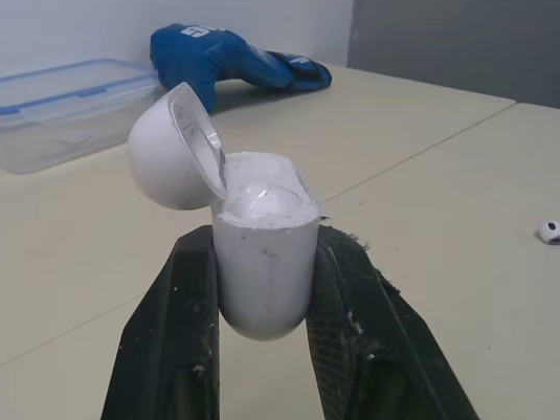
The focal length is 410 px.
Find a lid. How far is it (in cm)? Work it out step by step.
Pixel: (177, 158)
Edge pixels: (152, 106), (199, 208)
Size in the image = sqrt((199 - 152)^2 + (208 - 106)^2) = 112 px
Actual size ≈ 2.1 cm
Distance from the camera = focal length * actual size / size in the image = 410 * 2.1 / 112 = 7.7 cm
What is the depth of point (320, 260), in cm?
7.8
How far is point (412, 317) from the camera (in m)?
0.065
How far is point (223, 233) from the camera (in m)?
0.075
